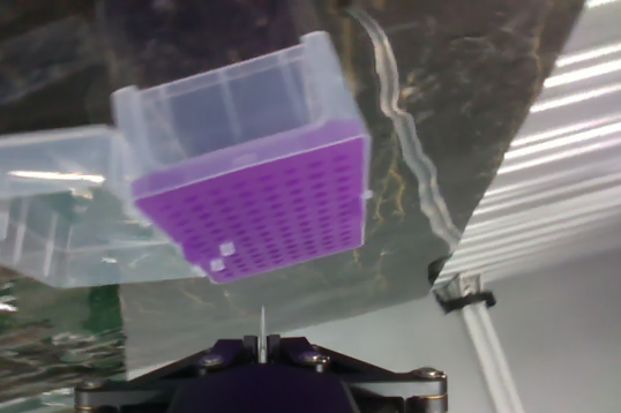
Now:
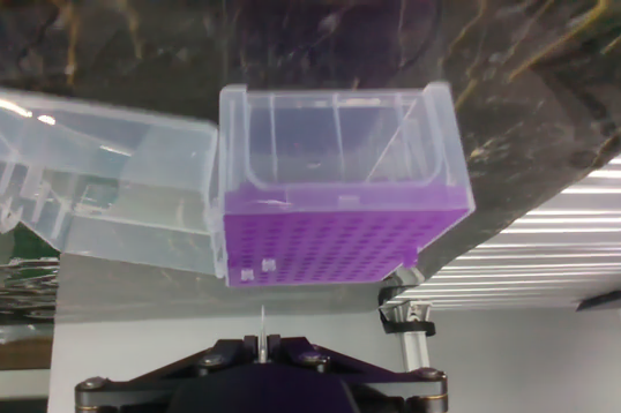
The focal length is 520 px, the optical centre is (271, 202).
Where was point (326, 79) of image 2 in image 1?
[204, 56]
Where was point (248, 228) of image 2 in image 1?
[171, 211]
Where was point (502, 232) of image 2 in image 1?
[501, 171]
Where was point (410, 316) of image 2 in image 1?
[464, 291]
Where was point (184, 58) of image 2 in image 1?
[58, 74]
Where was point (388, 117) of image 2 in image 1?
[276, 77]
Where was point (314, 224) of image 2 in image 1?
[229, 193]
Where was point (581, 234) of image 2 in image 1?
[590, 153]
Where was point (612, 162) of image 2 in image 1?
[561, 63]
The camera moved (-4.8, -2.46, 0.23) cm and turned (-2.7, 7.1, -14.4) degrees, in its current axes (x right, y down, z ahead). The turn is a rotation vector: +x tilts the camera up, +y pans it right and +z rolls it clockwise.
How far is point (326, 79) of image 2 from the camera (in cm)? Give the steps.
In image 1: (204, 56)
Lens distortion: small
Corrected for the turn = (204, 56) rotated by (2.7, -7.1, 14.4) degrees = (180, 5)
Parallax in x = 180 - 326 = -146 px
Pixels from centre = 180 - 271 = -91 px
Depth = (focal length · move right - pixels from centre · move ahead) / parallax = (520 · (-4.8) - (-91) · 0.23) / (-146) = (-2496 - (-20.93)) / (-146) = -2475.07 / (-146) = 17.0 cm
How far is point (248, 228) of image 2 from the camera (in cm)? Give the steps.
In image 1: (171, 211)
Lens distortion: small
Corrected for the turn = (171, 211) rotated by (2.7, -7.1, 14.4) degrees = (107, 152)
Parallax in x = 107 - 248 = -141 px
Pixels from centre = 107 - 271 = -164 px
Depth = (focal length · move right - pixels from centre · move ahead) / parallax = (520 · (-4.8) - (-164) · 0.23) / (-141) = (-2496 - (-37.72)) / (-141) = -2458.28 / (-141) = 17.4 cm
